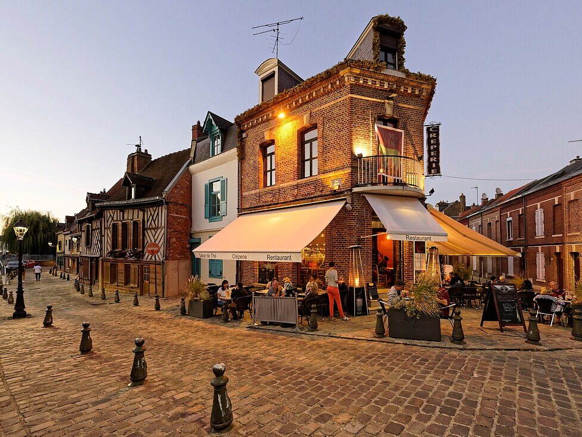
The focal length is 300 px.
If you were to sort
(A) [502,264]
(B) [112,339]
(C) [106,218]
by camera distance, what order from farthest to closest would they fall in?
(A) [502,264]
(C) [106,218]
(B) [112,339]

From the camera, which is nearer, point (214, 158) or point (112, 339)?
point (112, 339)

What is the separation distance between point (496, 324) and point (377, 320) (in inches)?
148

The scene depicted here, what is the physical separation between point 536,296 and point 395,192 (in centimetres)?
490

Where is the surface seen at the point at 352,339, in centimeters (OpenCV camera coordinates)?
(146, 285, 710)

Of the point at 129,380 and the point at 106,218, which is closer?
the point at 129,380

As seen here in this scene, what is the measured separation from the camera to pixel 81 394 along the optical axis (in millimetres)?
4728

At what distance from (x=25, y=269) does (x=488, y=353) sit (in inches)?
1940

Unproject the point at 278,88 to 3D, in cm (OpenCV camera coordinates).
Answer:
(-53, -567, 1320)

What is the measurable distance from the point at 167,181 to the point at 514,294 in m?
17.1

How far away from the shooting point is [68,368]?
593 centimetres

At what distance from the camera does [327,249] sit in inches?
416

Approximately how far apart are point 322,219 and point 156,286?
10514 millimetres

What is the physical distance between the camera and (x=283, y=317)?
8.28m

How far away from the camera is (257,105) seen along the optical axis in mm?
13220

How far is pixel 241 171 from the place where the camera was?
14427mm

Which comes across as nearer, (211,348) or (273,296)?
(211,348)

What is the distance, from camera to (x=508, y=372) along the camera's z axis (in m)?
4.91

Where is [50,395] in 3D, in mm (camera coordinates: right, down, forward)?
(-3664, 2698, 4725)

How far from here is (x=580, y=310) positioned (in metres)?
7.62

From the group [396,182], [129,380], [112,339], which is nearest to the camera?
[129,380]

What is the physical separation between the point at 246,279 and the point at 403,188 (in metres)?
7.87

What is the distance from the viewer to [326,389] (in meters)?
4.55
